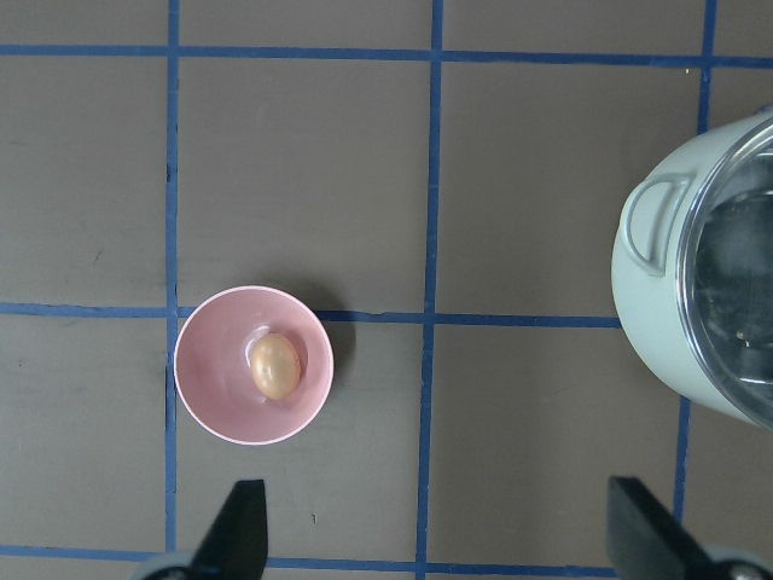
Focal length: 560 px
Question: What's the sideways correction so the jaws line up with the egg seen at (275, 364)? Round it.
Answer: 0.12 m left

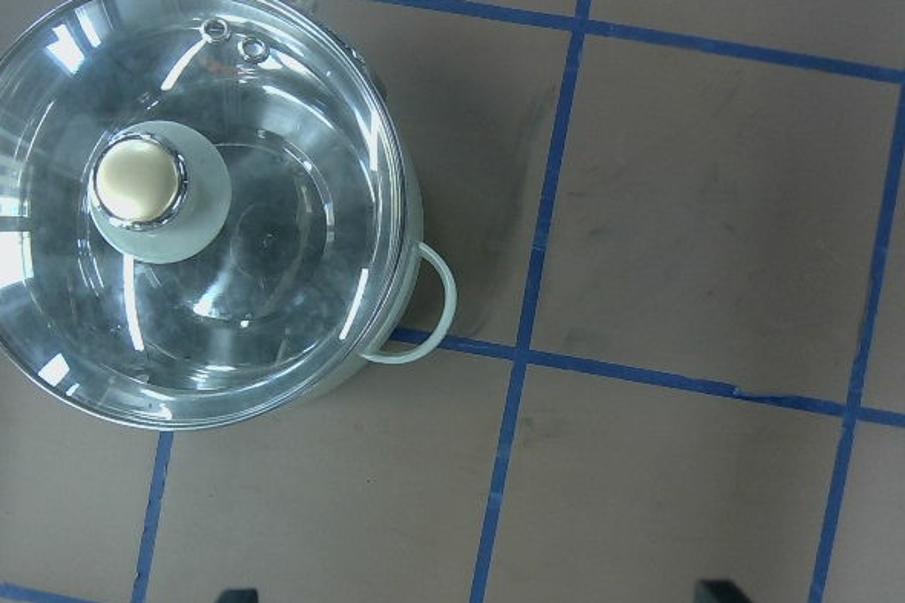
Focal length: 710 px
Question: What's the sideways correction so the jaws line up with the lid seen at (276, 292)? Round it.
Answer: 0.10 m left

